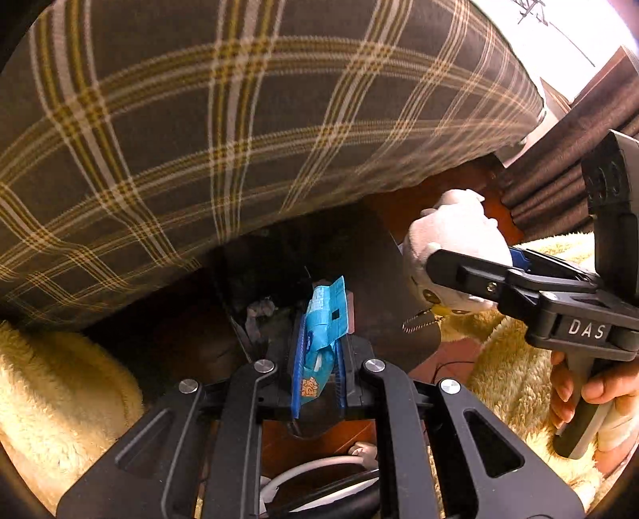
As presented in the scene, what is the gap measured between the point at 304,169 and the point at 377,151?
0.135ft

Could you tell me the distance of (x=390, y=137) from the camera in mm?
106

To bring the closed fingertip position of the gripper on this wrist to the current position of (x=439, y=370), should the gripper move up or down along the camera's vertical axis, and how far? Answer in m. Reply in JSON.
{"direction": "down", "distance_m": 0.233}

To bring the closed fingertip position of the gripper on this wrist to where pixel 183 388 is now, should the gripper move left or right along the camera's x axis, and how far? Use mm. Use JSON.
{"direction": "left", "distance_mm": 43}

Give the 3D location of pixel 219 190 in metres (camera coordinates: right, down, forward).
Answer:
(-0.038, -0.026, 0.086)

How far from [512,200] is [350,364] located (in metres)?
1.284

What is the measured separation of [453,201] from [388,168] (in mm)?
64

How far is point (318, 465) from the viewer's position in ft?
0.933

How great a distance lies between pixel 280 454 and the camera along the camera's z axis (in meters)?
0.309

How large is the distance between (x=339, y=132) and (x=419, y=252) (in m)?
0.081

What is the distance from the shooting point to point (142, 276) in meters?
0.118

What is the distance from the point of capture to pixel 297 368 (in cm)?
8.0

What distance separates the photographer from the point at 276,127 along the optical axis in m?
0.069

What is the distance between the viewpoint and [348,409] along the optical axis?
6.5 centimetres

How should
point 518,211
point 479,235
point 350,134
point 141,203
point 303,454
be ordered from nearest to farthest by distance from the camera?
point 141,203
point 350,134
point 479,235
point 303,454
point 518,211

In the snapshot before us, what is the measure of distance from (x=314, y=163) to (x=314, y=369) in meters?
0.089

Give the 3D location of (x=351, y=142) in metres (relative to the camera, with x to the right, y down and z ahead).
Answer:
(0.013, -0.049, 0.096)

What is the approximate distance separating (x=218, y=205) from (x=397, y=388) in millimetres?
96

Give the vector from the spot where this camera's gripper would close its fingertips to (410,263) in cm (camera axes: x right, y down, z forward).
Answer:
(5.4, -3.1, 0.9)

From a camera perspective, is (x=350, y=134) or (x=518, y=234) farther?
(x=518, y=234)

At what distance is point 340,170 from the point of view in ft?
0.389

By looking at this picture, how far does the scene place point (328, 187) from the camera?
0.445ft

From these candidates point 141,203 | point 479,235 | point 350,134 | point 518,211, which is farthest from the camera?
point 518,211

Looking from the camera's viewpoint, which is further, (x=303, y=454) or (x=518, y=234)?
(x=518, y=234)

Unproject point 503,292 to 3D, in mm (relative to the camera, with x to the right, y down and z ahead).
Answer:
(83, 16, 89)

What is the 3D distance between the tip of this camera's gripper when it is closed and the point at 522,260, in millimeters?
156

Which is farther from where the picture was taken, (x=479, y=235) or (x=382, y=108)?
(x=479, y=235)
